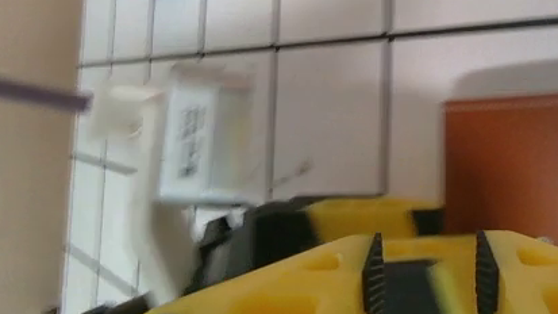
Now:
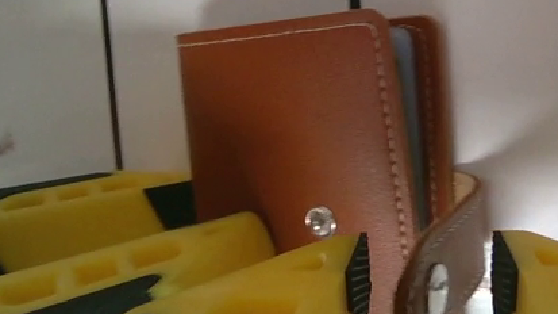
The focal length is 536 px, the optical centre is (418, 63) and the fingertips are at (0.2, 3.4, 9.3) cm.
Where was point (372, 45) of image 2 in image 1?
out of view
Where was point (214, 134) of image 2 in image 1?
[465, 175]
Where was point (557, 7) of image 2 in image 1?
out of view
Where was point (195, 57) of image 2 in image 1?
[456, 117]
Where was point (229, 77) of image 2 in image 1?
[480, 134]
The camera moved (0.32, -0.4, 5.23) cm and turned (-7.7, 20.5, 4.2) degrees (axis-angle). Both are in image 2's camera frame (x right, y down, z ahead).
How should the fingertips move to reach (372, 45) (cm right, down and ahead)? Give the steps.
In image 1: out of view, so can't triangulate
Estimated depth ≈ 12.4 cm
Right of the camera = (x - centre x) × depth / focal length = (372 - 418) × 12.4 / 536 = -1.1 cm
Down from the camera = (y - centre y) × depth / focal length = (45 - 63) × 12.4 / 536 = -0.4 cm
Offset = (right, down, depth) - fingertips = (-1.1, -0.4, 12.4) - (0.2, 3.4, 9.3) = (-1.3, -3.8, 3.1) cm
Between the fingers? no
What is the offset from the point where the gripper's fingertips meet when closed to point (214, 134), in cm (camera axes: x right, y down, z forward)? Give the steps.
In image 1: (465, 175)
Lens distortion: small
Corrected for the turn = (465, 175) rotated by (7.7, -20.5, -4.2) degrees = (276, 106)
Parallax in x = 276 - 214 = 62 px
Pixels from centre = 276 - 418 = -142 px
Depth = (focal length × move right - pixels from centre × move ahead) / parallax = (536 × 0.32 - (-142) × 5.23) / 62 = (171.52 - (-742.66)) / 62 = 914.18 / 62 = 14.7 cm
Right of the camera = (x - centre x) × depth / focal length = (214 - 418) × 14.7 / 536 = -5.6 cm
Down from the camera = (y - centre y) × depth / focal length = (134 - 63) × 14.7 / 536 = 1.9 cm
Offset = (right, down, depth) - fingertips = (-5.6, 1.9, 14.7) - (0.2, 3.4, 9.3) = (-5.8, -1.5, 5.4) cm
Between the fingers? no
